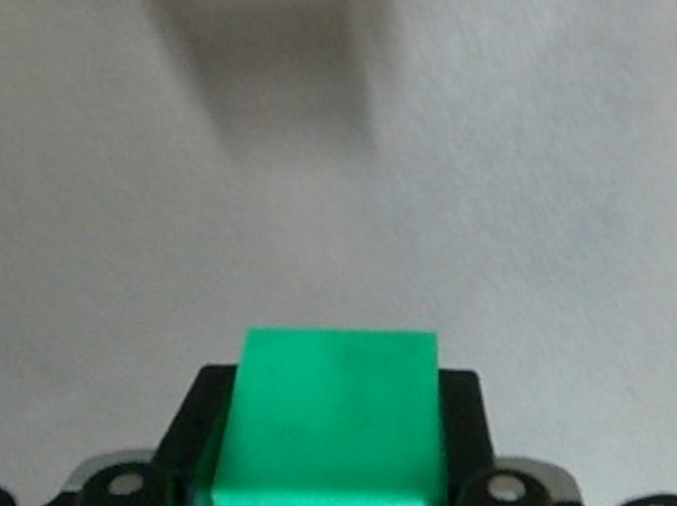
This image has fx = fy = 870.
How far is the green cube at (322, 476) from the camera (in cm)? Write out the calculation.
Real size: about 3.3 cm
Edge pixels: (215, 474), (446, 480)
Size in the image = sqrt((446 - 215)^2 + (480 - 474)^2) = 231 px
Depth = focal length * real size / size in the image = 870 * 3.3 / 231 = 12.4 cm
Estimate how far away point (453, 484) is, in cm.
12.5
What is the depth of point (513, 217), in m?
0.223
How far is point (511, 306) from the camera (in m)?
0.241
